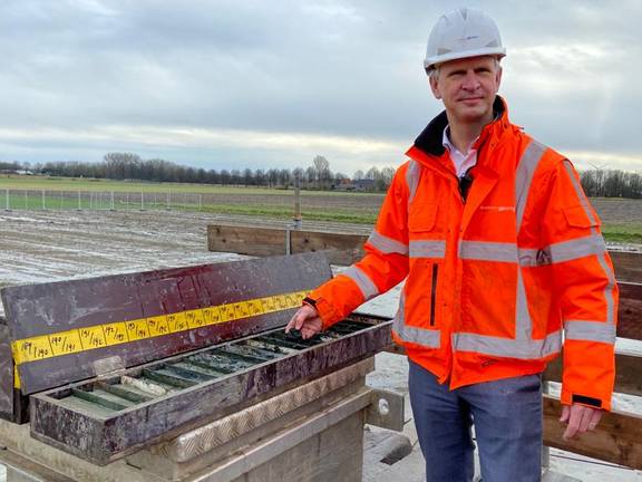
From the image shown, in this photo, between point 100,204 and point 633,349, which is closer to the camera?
point 633,349

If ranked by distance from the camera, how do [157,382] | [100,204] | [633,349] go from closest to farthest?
[157,382] → [633,349] → [100,204]

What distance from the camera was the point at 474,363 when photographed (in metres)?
2.18

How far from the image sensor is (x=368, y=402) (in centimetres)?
327

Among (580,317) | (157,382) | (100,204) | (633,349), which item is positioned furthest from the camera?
(100,204)

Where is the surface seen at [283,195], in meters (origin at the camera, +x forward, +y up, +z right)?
(76.89, 5.70, -4.73)

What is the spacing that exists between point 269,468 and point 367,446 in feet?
5.02

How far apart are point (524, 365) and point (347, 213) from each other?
3962cm

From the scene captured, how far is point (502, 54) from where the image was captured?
221 centimetres

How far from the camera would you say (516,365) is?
7.10ft

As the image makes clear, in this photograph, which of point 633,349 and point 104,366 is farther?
point 633,349

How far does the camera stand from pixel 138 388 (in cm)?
233

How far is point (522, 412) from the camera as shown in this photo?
218cm

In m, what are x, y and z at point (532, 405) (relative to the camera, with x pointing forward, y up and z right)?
(2.20, -0.59, 0.75)

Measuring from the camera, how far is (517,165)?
2.18 m

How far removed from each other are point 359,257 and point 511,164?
102 inches

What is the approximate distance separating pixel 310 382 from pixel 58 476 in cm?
112

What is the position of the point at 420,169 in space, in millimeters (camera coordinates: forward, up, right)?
(2496, 293, 406)

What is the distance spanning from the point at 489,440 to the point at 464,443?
22cm

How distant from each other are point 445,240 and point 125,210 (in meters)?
41.9

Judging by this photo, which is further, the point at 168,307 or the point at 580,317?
the point at 168,307

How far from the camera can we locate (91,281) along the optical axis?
2.50m

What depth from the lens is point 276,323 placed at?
333 cm
